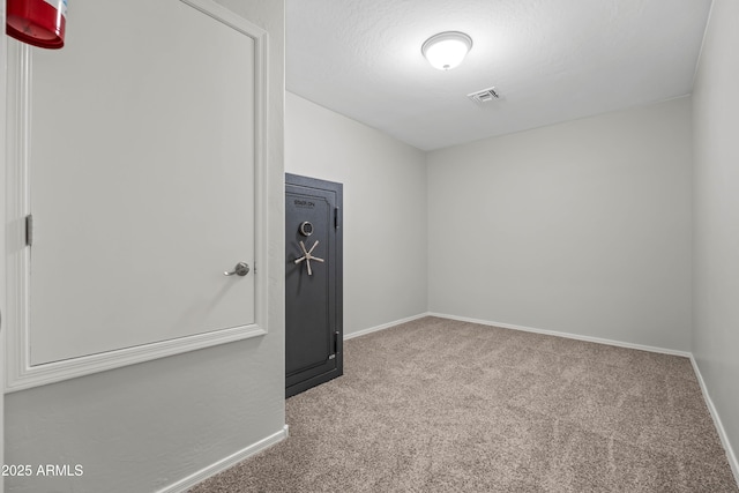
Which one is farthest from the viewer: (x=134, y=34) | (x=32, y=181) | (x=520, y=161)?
(x=520, y=161)

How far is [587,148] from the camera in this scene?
3.75m

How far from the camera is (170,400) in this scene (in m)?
1.42

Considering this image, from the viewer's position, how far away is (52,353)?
1.15 m

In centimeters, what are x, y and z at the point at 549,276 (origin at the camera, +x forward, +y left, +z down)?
(402, -214, 36)

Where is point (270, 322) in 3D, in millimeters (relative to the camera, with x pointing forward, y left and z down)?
(1781, 522, 403)

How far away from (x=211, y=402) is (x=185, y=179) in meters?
1.01

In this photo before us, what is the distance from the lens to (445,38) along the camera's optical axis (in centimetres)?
233

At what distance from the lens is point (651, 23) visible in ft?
7.13

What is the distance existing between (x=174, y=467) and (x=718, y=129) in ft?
10.9

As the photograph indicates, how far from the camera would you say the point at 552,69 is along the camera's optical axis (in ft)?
9.04

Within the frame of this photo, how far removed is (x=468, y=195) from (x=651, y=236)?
2.04 metres

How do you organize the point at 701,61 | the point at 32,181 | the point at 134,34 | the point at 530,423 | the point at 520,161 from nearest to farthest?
1. the point at 32,181
2. the point at 134,34
3. the point at 530,423
4. the point at 701,61
5. the point at 520,161

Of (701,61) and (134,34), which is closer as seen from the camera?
(134,34)

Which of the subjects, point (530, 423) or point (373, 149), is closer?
point (530, 423)

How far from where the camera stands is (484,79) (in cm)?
293

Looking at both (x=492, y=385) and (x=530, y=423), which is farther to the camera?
(x=492, y=385)

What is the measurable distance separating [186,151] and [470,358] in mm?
2849

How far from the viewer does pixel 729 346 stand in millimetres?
1680

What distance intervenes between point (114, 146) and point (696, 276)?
4.06 m

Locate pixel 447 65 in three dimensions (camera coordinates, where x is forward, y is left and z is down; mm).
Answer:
(2482, -574, -1336)

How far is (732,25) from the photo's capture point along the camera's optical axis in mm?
1590

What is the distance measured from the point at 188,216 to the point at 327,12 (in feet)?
5.20
